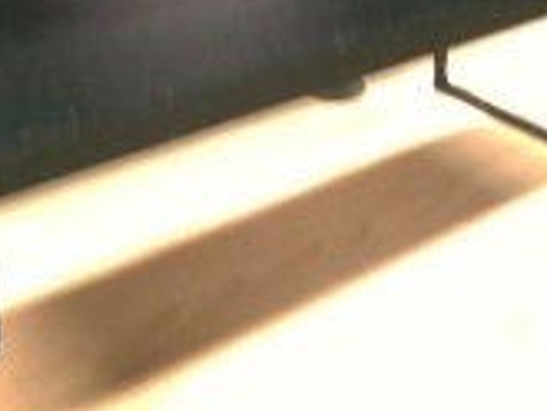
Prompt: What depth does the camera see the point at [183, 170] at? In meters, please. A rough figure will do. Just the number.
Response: 0.48

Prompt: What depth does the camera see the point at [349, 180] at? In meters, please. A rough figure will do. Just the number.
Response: 0.46

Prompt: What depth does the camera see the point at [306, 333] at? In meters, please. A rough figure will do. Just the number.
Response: 0.36

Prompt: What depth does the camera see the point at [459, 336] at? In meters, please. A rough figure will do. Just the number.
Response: 0.35

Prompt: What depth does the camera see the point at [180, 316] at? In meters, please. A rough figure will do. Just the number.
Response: 0.37

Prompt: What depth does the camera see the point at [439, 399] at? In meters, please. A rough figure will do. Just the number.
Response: 0.32

